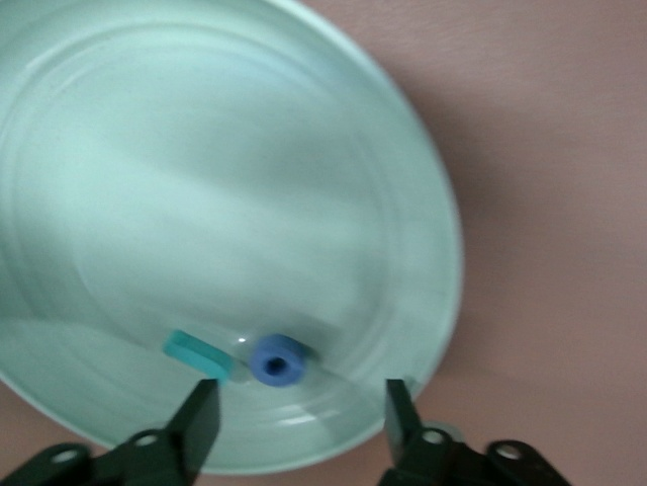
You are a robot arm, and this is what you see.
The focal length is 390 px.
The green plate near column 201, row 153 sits 14 centimetres from the camera.
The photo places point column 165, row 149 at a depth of 14 centimetres.
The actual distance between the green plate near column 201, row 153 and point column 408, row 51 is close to 8 centimetres.
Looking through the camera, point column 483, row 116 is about 13 centimetres away.
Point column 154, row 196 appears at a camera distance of 15 centimetres.
